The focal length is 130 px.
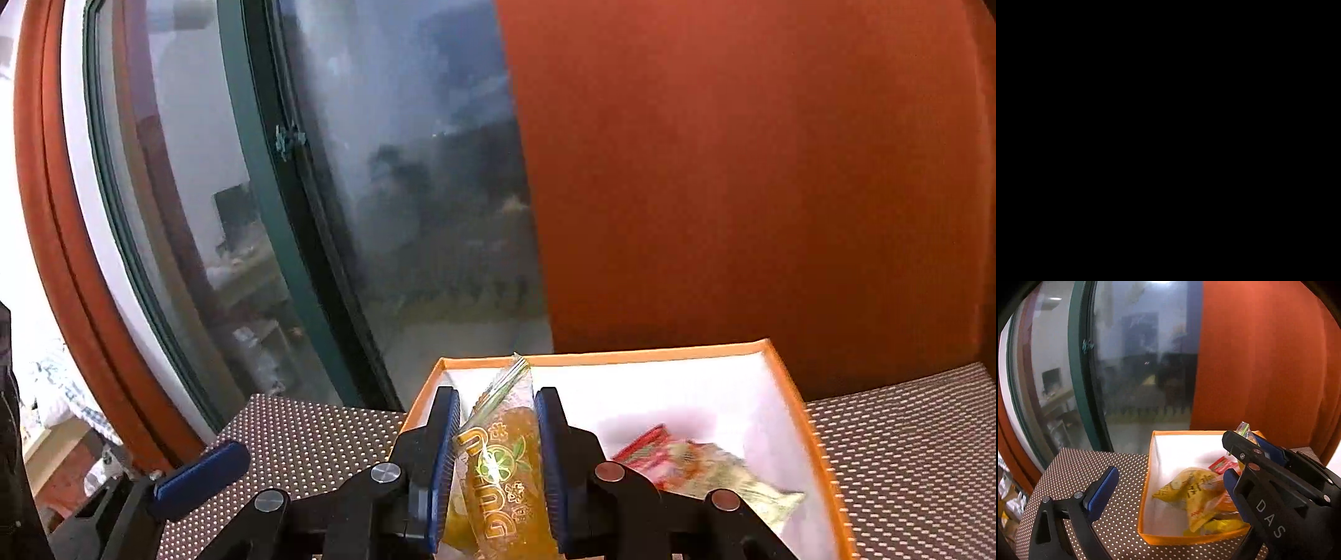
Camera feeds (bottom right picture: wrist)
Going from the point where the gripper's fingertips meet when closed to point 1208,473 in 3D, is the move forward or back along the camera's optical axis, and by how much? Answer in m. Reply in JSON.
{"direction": "forward", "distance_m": 0.110}

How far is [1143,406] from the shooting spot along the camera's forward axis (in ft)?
1.71

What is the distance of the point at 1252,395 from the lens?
0.28 meters

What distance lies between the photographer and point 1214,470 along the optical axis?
0.33 meters

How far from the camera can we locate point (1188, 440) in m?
0.32

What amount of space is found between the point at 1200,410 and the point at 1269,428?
0.26m

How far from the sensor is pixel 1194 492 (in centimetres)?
21.4

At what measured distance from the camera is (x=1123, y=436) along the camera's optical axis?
2.006 feet

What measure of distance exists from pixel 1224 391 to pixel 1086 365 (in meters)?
0.47

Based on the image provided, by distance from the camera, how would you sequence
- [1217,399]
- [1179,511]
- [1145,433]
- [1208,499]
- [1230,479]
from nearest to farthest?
[1230,479], [1208,499], [1179,511], [1217,399], [1145,433]

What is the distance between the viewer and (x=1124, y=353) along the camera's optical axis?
0.40 meters

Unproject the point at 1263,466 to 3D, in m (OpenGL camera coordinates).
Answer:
(0.056, -0.023, -0.064)

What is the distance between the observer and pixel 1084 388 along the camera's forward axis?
398 millimetres

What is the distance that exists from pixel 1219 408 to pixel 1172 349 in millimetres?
261

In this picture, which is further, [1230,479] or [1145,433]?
[1145,433]

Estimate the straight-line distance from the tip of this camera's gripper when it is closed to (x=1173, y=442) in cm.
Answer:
19.5

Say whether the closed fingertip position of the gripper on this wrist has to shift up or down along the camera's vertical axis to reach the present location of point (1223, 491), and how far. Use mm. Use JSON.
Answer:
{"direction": "down", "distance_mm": 68}

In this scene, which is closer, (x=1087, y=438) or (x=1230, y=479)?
(x=1230, y=479)

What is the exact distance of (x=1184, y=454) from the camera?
0.35 meters

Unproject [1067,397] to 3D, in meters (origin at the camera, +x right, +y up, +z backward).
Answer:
(-0.512, 0.152, -0.486)

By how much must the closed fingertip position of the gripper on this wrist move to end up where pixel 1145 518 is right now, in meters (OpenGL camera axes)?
(-0.039, -0.100, -0.031)

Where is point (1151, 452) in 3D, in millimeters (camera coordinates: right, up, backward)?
(-41, -49, -261)

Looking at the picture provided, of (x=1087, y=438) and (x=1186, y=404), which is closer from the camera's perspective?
(x=1186, y=404)

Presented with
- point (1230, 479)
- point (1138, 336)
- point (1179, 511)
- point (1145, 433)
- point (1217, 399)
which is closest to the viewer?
point (1230, 479)

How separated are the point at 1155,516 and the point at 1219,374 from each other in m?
0.34

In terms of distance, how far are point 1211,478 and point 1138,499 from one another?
17.7cm

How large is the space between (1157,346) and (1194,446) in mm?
348
